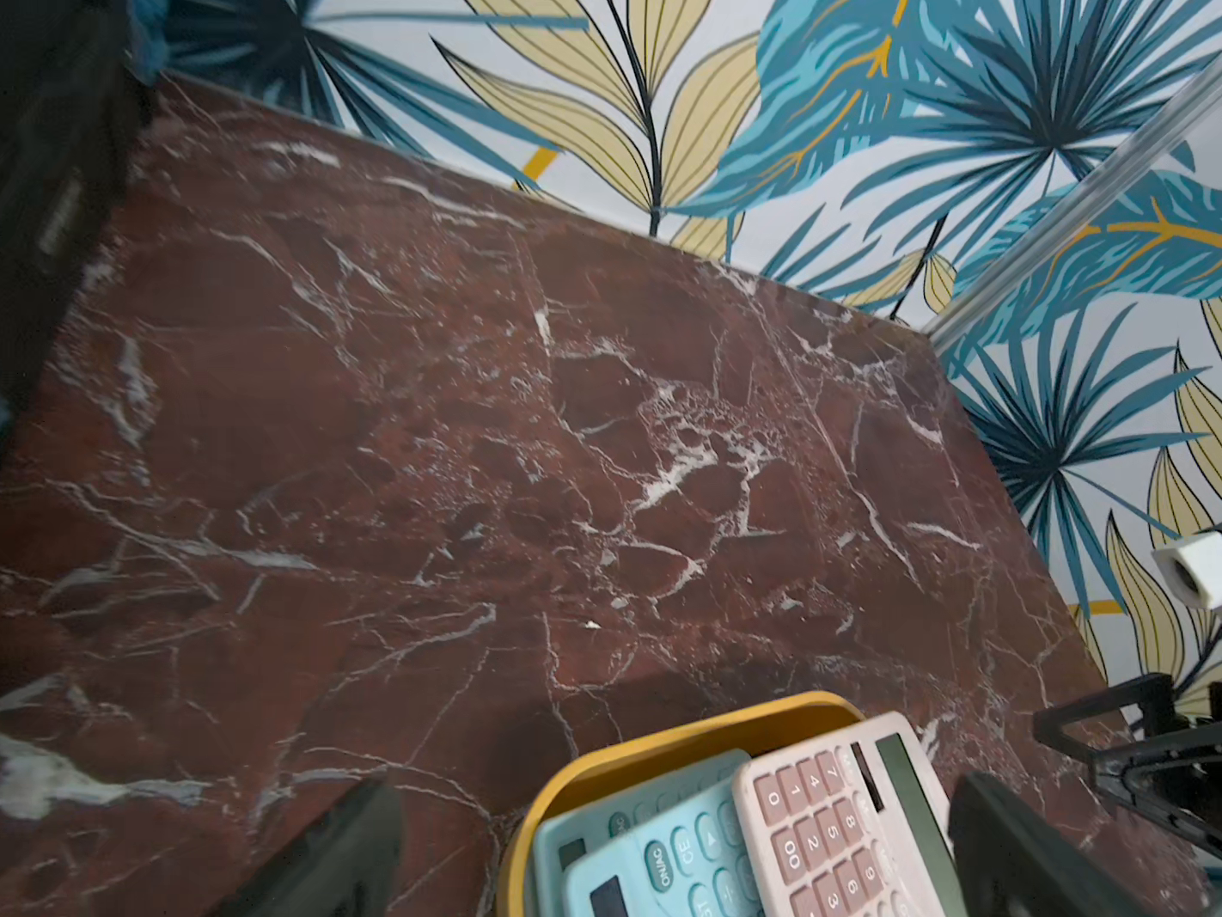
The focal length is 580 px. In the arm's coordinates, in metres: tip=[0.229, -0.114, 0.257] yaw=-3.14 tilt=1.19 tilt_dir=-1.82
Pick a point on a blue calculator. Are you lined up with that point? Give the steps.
Blue calculator: at (575, 834)
Where the gripper would land if lowered straight down: (386, 891)
Gap right in the image ≈ 0.062 m
Gap up in the image ≈ 0.019 m
Image right, in the arm's axes = (cos(yaw), sin(yaw)) = (cos(-3.14), sin(-3.14)) = (-1.000, -0.002)
Image up, in the arm's axes = (-sin(yaw), cos(yaw)) = (0.002, -1.000)
Move = gap right · image right + gap up · image up = 0.062 · (-1.000, -0.002) + 0.019 · (0.002, -1.000) = (-0.062, -0.019) m
New position = tip + move = (0.229, -0.114) + (-0.062, -0.019) = (0.167, -0.133) m
Length of the move = √((-0.062)² + (-0.019)²) = 0.065 m
Lined up (within 0.02 m)? 0.065 ≥ 0.02, so no
